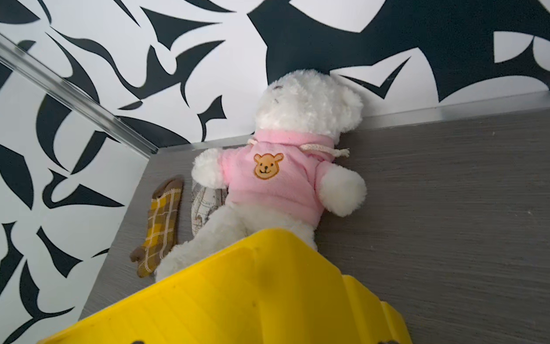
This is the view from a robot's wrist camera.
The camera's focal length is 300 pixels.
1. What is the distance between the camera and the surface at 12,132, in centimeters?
56.4 cm
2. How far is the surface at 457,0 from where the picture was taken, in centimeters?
27.8 cm
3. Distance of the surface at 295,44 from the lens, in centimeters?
37.3 cm
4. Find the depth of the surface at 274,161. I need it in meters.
0.342 m
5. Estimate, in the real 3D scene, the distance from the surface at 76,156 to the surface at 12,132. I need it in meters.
0.115 m
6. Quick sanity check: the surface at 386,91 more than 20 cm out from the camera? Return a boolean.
true
